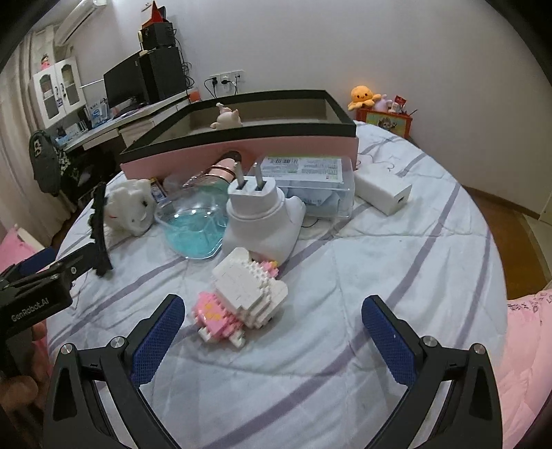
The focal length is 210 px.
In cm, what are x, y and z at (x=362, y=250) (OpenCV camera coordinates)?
(6.5, 1.0, 14.3)

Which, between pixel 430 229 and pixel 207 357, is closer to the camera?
pixel 207 357

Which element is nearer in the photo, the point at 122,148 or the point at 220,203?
the point at 220,203

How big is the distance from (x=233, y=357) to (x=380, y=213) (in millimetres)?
158

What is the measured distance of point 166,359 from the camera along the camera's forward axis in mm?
100

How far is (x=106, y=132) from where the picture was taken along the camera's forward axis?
0.957 meters

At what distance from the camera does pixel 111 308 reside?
123 mm

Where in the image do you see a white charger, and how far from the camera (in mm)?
(383, 189), 161 mm

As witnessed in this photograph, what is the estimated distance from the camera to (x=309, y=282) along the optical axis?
0.432 ft

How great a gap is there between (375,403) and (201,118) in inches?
19.25

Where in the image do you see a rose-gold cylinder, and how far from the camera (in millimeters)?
(220, 169), 173 millimeters

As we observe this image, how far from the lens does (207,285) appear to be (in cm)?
13.6

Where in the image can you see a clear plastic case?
[310,180]

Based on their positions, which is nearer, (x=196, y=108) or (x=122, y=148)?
(x=196, y=108)

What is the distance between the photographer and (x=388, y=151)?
0.245 meters

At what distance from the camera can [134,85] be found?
1041 millimetres

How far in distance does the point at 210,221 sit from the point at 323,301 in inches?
4.09

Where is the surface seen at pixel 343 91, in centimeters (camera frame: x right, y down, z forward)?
(45.1, -92.2, 106.3)

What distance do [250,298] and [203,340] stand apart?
0.141 feet

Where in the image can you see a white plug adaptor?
(258, 214)

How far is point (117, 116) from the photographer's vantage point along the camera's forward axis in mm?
1180
